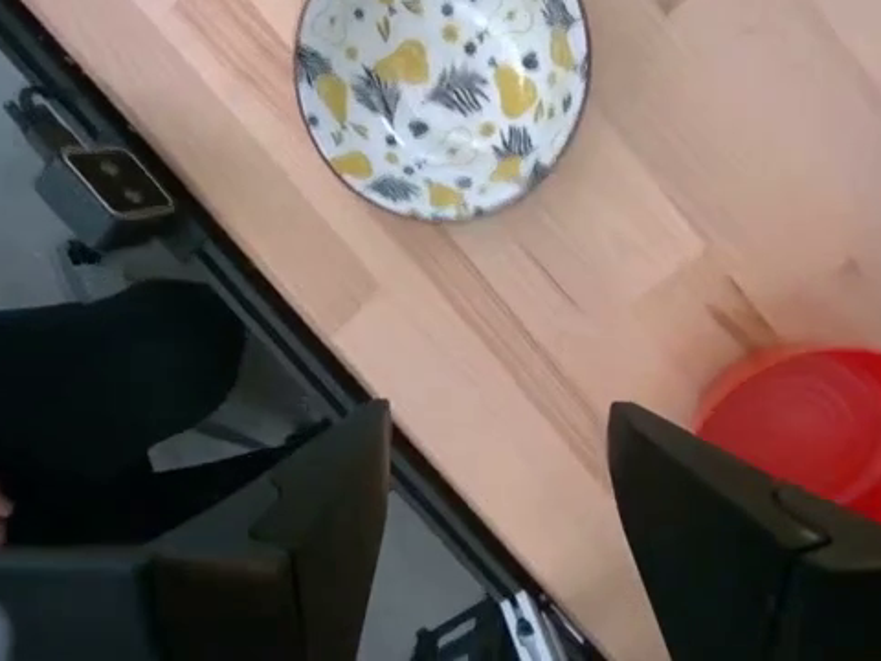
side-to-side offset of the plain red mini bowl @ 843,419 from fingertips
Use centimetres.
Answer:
Should be 19.0 cm right.
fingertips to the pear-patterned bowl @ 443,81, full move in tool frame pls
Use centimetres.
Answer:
1.7 cm left, 6.8 cm up and 21.1 cm forward from the fingertips.
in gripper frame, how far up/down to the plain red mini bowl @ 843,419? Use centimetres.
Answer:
The TCP, moving up or down in the gripper frame to center on the plain red mini bowl @ 843,419, needs to go 9.3 cm down.
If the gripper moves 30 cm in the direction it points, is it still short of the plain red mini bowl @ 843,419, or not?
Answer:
Nope.
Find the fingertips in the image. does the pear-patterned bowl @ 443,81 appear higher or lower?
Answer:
In the image, the pear-patterned bowl @ 443,81 appears higher than the fingertips.
